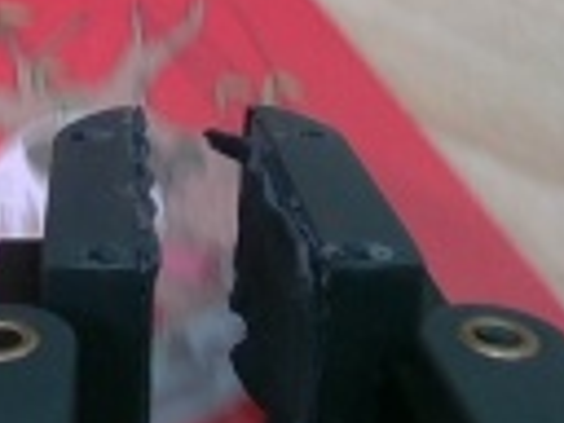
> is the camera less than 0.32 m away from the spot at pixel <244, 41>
Yes
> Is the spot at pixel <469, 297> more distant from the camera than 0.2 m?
No
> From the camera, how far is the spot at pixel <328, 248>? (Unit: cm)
7.6 cm
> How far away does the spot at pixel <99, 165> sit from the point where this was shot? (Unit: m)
0.086 m
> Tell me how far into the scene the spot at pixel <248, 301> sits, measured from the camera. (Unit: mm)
93 mm
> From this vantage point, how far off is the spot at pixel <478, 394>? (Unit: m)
0.068 m
